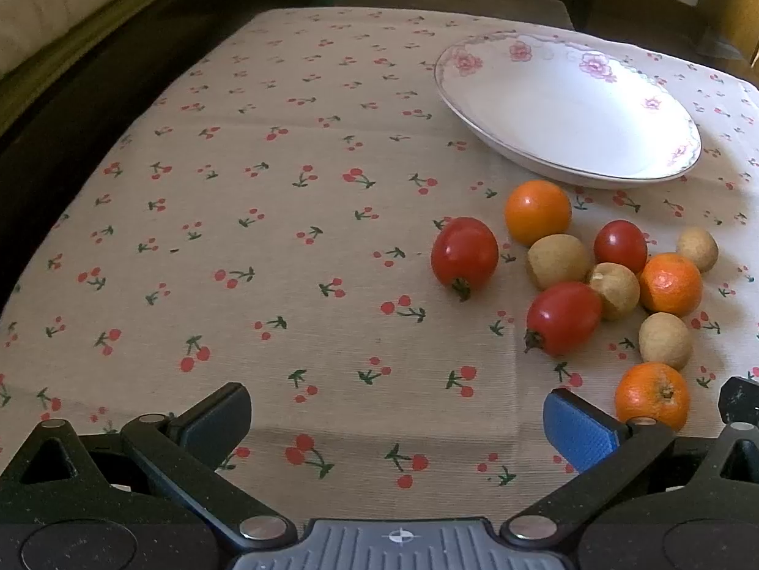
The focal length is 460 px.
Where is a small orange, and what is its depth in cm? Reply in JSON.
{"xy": [539, 208], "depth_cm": 21.0}
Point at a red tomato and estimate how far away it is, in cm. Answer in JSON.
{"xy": [464, 250], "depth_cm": 19.6}
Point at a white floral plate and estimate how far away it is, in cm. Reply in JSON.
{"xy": [562, 108], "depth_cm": 30.4}
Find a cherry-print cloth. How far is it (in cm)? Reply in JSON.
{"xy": [254, 236], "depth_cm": 22.6}
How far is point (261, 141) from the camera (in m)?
0.272
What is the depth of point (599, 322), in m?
0.187
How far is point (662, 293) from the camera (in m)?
0.192
